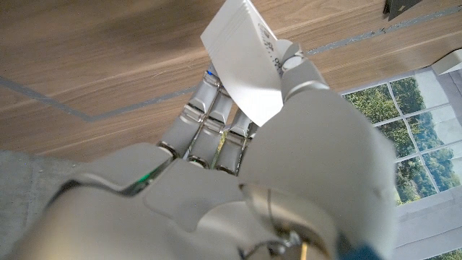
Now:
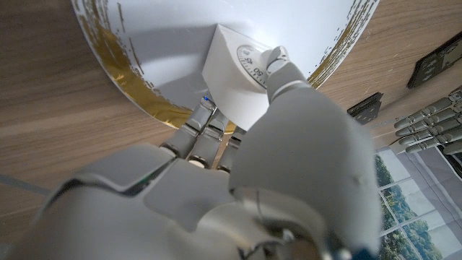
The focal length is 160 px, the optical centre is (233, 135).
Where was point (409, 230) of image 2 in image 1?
[429, 158]
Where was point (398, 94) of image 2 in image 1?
out of view
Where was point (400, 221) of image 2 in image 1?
[421, 149]
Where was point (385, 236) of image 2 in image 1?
[399, 163]
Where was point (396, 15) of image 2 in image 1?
out of view
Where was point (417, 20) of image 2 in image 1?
out of view
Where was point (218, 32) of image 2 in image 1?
out of view
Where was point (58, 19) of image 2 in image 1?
out of view
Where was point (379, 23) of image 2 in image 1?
out of view
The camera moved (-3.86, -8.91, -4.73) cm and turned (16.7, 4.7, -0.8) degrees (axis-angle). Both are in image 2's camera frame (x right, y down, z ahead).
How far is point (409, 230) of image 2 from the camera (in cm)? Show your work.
Same point in image 1: (429, 158)
Lens distortion: small, but non-square pixels can throw off triangulation
Depth by eye ≈ 62.9 cm
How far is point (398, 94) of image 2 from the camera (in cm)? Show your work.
Same point in image 1: out of view, so can't triangulate
Depth by eye ≈ 36.9 cm
